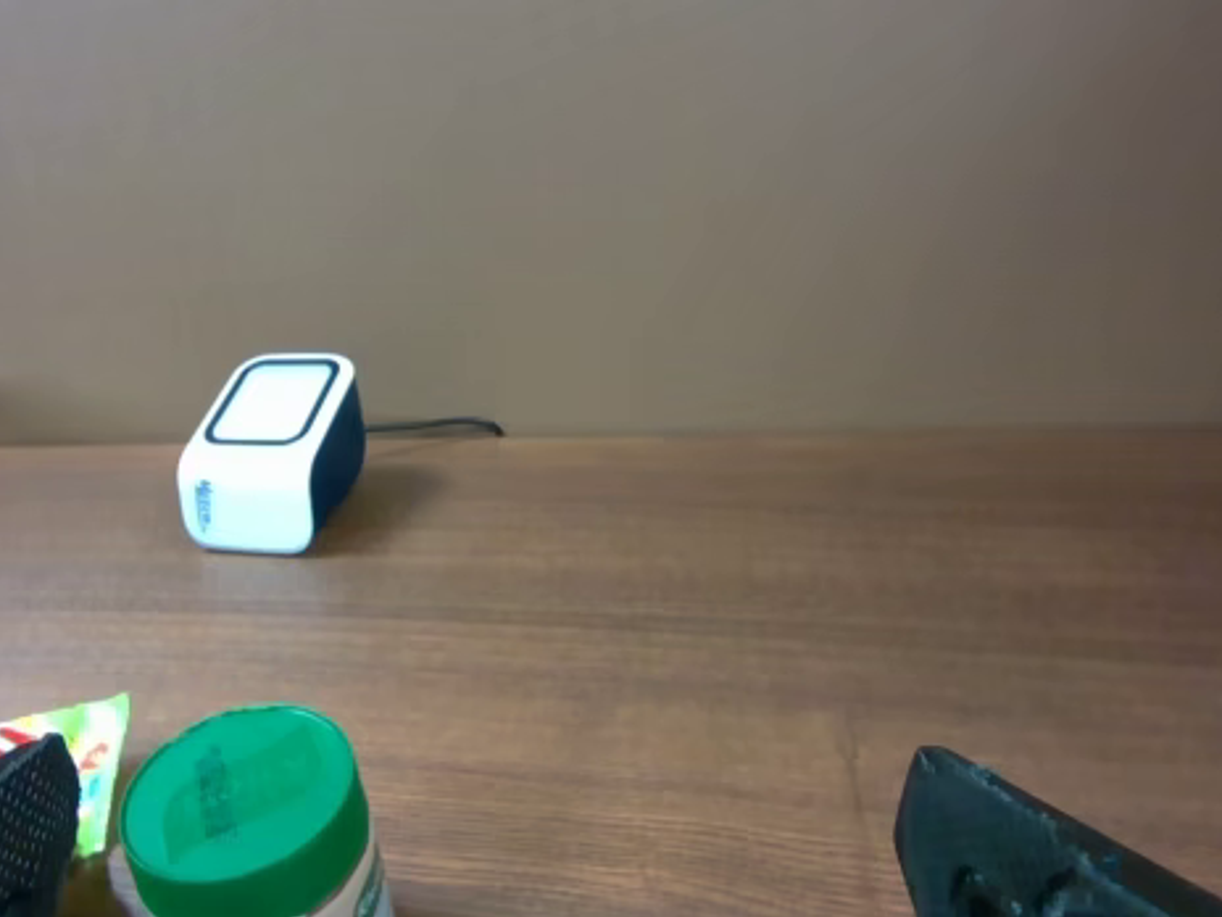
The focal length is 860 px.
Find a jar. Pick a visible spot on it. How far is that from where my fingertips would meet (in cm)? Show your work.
Where the fingertips would meet: at (485, 785), depth ≈ 9.5 cm
Jar: at (246, 820), depth ≈ 22.2 cm
Forward = object depth − fingertip depth = 22.2 − 9.5 = 12.7 cm
Right of the fingertips ≈ -6.3 cm
Down from the fingertips ≈ 5.6 cm
Straight-line distance = √(forward² + right² + down²) = √(12.7² + (-6.3)² + 5.6²) = 15.2 cm
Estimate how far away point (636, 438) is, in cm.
62.7
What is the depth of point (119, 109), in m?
0.589
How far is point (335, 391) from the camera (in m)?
0.542
